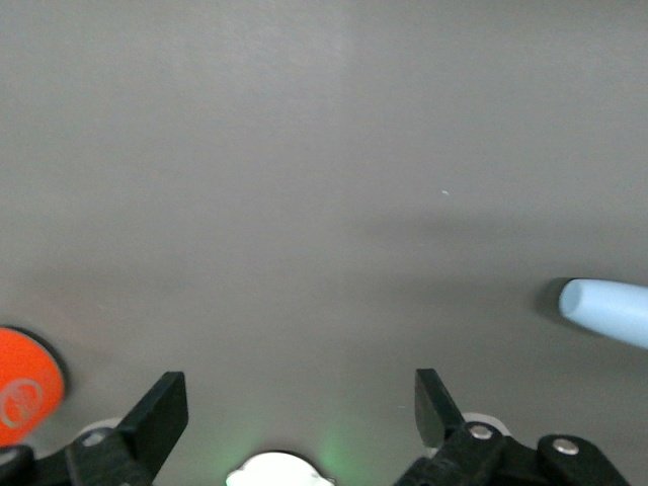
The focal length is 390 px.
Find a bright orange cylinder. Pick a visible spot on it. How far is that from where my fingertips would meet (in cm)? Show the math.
Where the fingertips would meet: pixel (302, 395), depth ≈ 16.4 cm
Bright orange cylinder: pixel (32, 379), depth ≈ 59.5 cm
Forward = object depth − fingertip depth = 59.5 − 16.4 = 43.1 cm
Right of the fingertips ≈ -44.0 cm
Down from the fingertips ≈ 14.0 cm
Straight-line distance = √(forward² + right² + down²) = √(43.1² + (-44.0)² + 14.0²) = 63.2 cm
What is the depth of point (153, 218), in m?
0.56
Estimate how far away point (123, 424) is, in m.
0.11
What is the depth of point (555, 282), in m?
0.54
